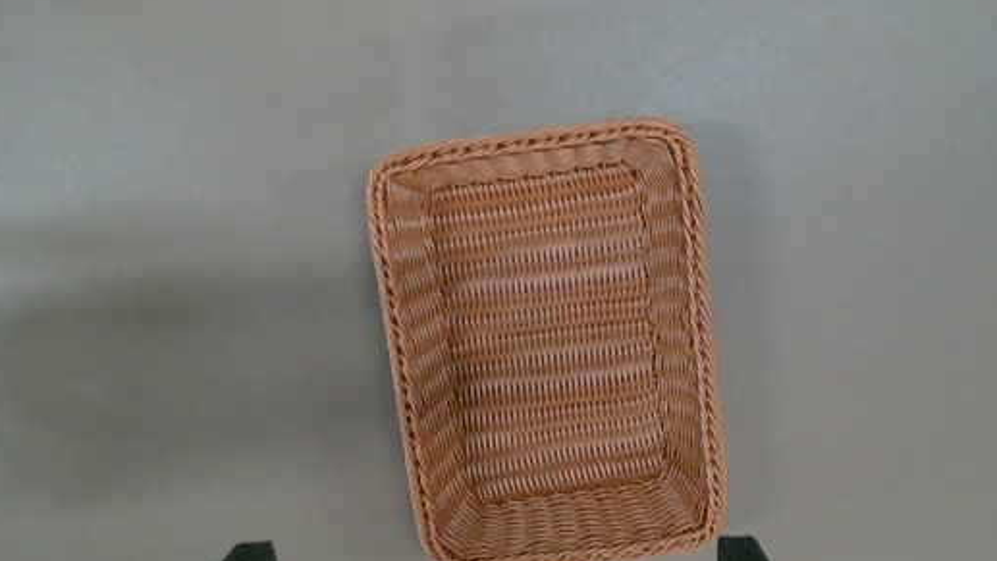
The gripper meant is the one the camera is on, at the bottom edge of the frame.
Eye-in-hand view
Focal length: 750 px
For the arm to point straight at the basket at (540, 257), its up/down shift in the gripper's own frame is 2.7 centimetres up.
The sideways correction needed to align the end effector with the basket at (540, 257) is 0.9 centimetres right.
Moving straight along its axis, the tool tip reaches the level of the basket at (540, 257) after 44.7 centimetres.
